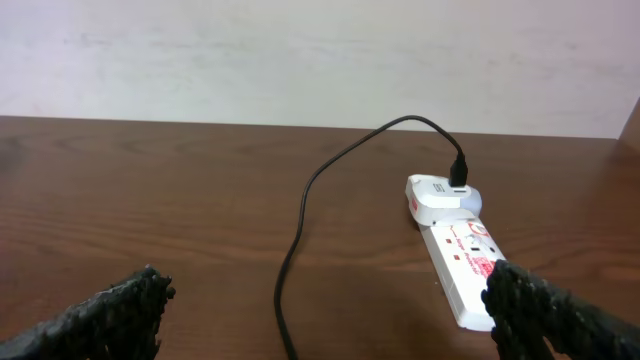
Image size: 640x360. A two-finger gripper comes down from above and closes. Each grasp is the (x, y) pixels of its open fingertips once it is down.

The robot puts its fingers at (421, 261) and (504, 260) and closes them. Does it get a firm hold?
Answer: Yes

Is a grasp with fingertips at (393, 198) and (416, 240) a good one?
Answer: No

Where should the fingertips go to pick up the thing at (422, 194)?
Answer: [[448, 166], [482, 210]]

